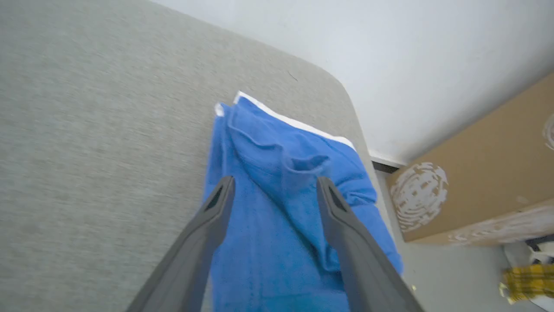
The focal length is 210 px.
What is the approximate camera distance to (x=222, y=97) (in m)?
0.24

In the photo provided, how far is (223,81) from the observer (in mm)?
253

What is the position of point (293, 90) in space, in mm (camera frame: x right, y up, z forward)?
(25, 92, 308)

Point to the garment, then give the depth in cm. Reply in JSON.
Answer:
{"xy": [277, 225], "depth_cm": 15.5}

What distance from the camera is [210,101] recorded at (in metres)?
0.23

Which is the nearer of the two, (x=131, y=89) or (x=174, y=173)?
(x=174, y=173)

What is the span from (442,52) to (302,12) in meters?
0.34

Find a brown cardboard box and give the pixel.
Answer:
(476, 173)

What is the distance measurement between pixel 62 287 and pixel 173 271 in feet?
0.35

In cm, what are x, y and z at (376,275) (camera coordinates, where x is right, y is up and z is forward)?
(2.9, -3.5, 6.1)

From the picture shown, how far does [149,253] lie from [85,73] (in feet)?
0.56

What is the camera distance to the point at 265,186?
0.16 m

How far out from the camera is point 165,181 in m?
0.16

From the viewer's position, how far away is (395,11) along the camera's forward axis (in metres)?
0.42

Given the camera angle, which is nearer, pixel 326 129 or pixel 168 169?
pixel 168 169

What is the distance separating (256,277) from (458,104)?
752mm

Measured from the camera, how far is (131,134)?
0.553 feet

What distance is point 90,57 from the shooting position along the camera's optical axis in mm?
196

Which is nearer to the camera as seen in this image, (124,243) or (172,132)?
(124,243)
